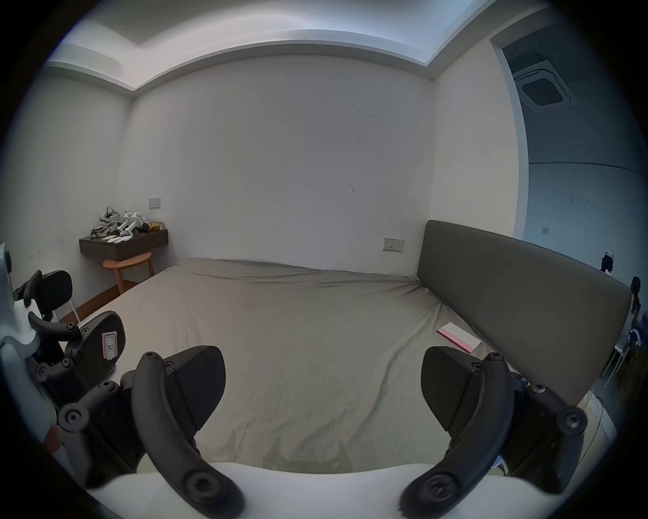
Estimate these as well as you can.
* **camera range to pixel (x=312, y=361):** 60.2 cm
* **camera range to pixel (x=243, y=285):** 110.4 cm
* **camera range to pixel (x=399, y=351):** 66.7 cm
* **camera range to pixel (x=446, y=243):** 111.0 cm
